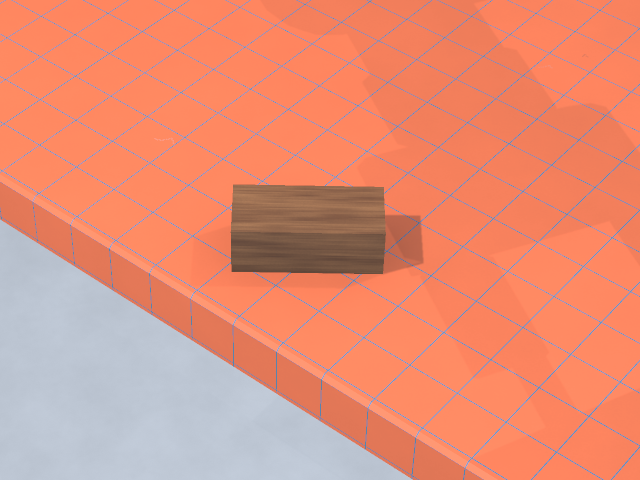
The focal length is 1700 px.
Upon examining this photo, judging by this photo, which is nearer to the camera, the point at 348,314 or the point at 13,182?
the point at 348,314

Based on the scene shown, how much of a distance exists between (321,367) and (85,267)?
0.442ft

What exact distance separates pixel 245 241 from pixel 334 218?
0.129 feet

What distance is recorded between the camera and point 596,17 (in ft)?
2.867

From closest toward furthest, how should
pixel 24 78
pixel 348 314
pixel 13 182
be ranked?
pixel 348 314
pixel 13 182
pixel 24 78

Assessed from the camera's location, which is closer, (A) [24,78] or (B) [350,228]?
(B) [350,228]

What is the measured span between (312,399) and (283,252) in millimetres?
65

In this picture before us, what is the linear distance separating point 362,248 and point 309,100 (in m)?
0.121

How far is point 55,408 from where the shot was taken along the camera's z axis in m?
1.650

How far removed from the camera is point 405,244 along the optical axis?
0.748m

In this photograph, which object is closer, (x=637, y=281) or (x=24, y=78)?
(x=637, y=281)

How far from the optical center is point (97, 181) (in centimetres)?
77.3

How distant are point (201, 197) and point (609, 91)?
0.212m

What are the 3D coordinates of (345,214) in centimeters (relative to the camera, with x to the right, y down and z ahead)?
(1.1, -1.1, 72.6)

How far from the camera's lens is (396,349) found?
2.304 ft

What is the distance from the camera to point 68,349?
1.706 meters

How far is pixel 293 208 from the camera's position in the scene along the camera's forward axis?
2.388ft

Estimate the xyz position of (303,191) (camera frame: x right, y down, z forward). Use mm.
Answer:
(-7, -21, 736)

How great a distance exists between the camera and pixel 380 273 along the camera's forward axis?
2.408 ft

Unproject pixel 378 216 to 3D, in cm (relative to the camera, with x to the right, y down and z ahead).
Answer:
(2.5, -1.0, 72.6)

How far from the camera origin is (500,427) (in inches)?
26.51

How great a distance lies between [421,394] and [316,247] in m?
0.082

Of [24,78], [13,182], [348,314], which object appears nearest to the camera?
[348,314]
